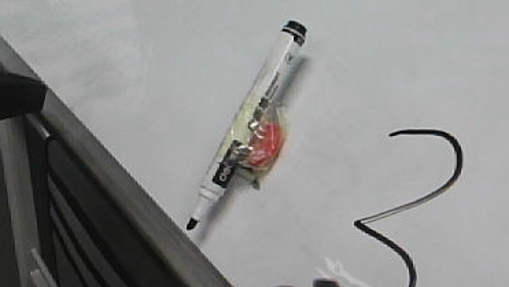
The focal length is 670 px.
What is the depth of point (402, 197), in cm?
34.1
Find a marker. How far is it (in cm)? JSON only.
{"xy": [272, 76], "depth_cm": 40.0}
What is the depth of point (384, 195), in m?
0.35
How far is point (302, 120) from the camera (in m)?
0.41
